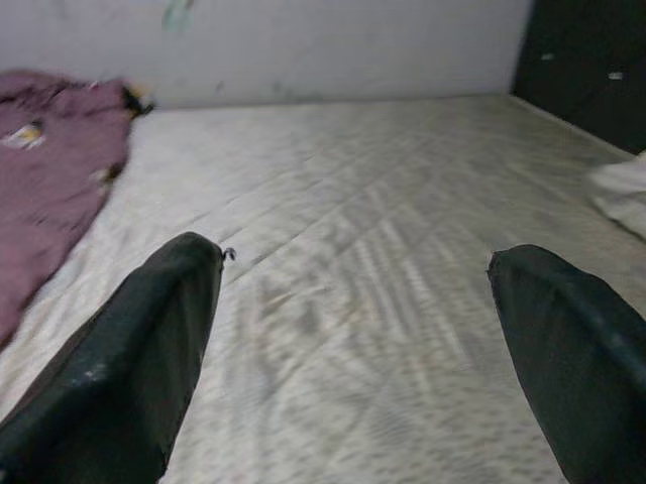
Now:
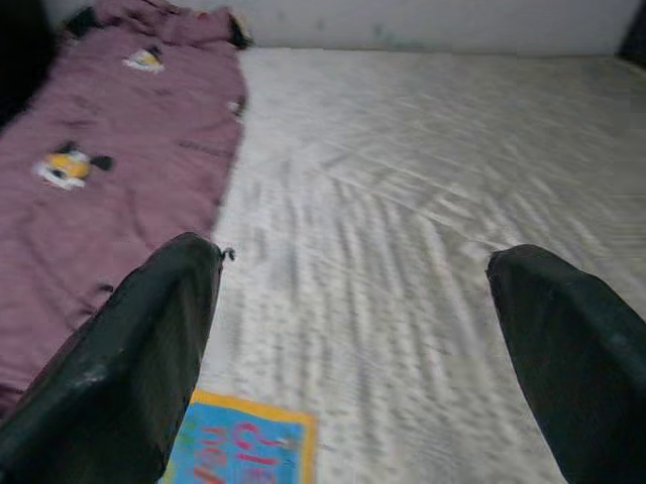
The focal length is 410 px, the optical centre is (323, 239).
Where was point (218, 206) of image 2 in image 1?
[40, 281]
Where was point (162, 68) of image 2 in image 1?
[41, 141]
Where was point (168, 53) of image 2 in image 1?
[53, 127]
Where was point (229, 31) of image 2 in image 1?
[120, 100]
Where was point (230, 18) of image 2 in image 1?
[122, 87]
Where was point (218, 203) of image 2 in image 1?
[41, 278]
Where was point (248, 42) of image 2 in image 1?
[148, 108]
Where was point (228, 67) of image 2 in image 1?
[111, 135]
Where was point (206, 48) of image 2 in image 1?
[95, 118]
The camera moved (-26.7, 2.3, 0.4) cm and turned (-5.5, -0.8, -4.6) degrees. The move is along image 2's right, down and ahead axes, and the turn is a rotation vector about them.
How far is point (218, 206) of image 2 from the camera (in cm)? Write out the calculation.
In image 1: (40, 281)
Lens distortion: small
With the camera's turn undone = (40, 281) rotated by (5.5, 0.8, 4.6) degrees = (48, 219)
Parallax in x = 48 - 218 = -170 px
Pixels from centre = 48 - 323 = -275 px
Depth = (focal length × move right - pixels from centre × move ahead) / parallax = (410 × (-26.7) - (-275) × 0.4) / (-170) = (-10947 - (-110)) / (-170) = -10837 / (-170) = 63.7 cm
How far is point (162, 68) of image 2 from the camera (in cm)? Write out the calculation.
In image 1: (41, 141)
Lens distortion: small
With the camera's turn undone = (41, 141) rotated by (5.5, 0.8, 4.6) degrees = (51, 77)
Parallax in x = 51 - 162 = -111 px
Pixels from centre = 51 - 323 = -272 px
Depth = (focal length × move right - pixels from centre × move ahead) / parallax = (410 × (-26.7) - (-272) × 0.4) / (-111) = (-10947 - (-108.8)) / (-111) = -10838.2 / (-111) = 97.6 cm
